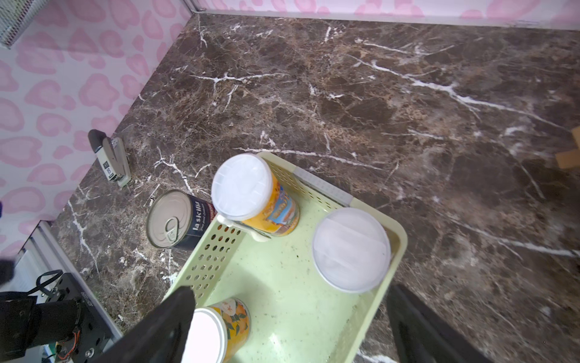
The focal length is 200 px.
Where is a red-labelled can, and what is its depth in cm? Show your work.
Position in the image: (172, 220)
Edge pixels: (149, 211), (203, 233)
Size in pixels = sqrt((203 - 149)^2 + (233 - 211)^2) = 58 px
True size: about 8.4 cm
Distance = focal length * true size / size in pixels = 200 * 8.4 / 58 = 29.0 cm
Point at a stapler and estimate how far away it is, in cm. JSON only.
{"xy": [110, 161], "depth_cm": 46.4}
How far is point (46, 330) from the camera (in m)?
0.34
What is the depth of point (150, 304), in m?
0.36
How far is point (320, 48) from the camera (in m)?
0.42
